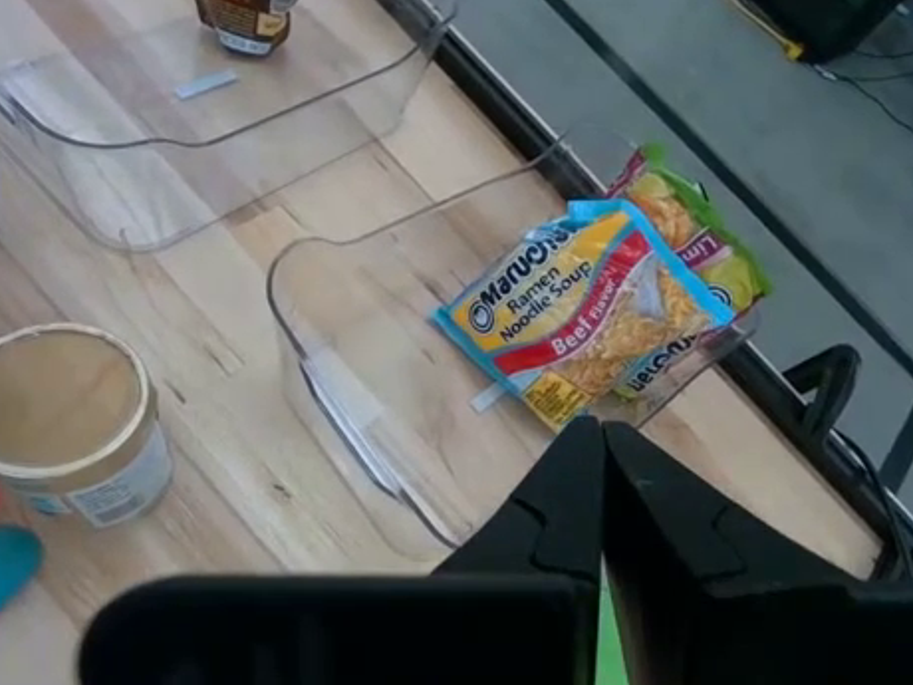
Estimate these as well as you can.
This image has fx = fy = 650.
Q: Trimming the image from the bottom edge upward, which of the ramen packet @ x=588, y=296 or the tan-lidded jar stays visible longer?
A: the ramen packet
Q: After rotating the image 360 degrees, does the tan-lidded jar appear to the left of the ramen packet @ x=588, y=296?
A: yes
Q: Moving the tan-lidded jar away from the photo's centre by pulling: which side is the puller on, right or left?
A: left
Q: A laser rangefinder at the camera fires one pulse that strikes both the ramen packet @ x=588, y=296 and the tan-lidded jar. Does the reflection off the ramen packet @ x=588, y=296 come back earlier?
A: no
